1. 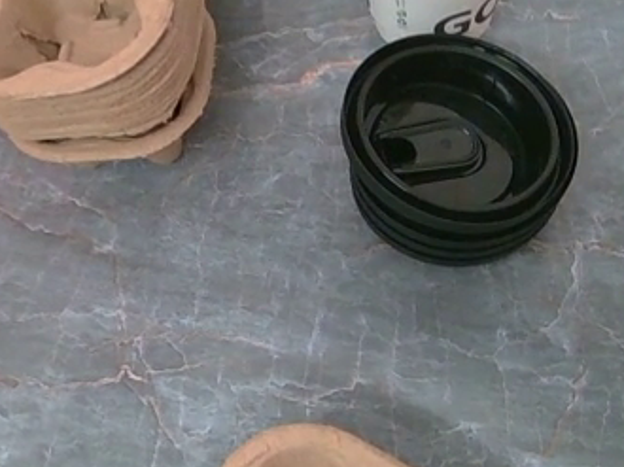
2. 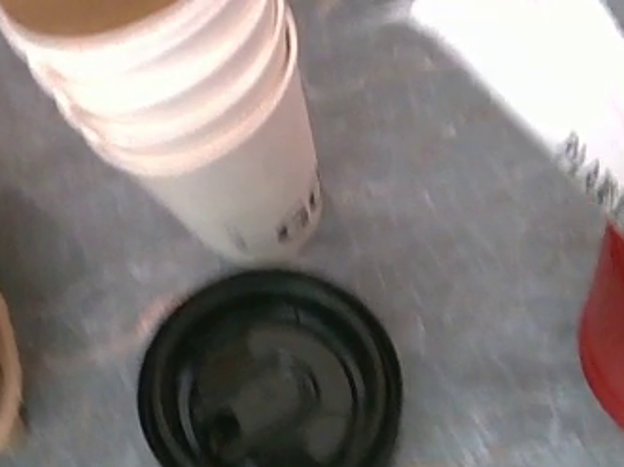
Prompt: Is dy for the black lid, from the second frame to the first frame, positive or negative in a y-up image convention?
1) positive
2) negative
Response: 1

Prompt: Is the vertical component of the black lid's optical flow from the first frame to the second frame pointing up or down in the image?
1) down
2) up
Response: 1

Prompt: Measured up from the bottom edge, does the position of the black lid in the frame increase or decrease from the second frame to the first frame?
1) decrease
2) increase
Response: 2

